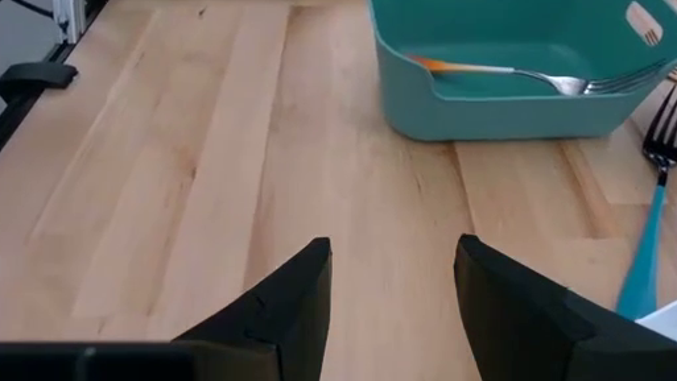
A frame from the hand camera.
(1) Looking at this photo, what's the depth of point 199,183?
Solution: 11.5in
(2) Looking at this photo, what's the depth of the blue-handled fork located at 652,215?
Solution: 10.3in
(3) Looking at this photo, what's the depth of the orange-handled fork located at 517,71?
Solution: 13.5in
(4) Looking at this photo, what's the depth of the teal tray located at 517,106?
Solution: 10.4in
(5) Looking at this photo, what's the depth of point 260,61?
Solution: 15.0in
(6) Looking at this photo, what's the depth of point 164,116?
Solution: 13.3in
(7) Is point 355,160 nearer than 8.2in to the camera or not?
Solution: No
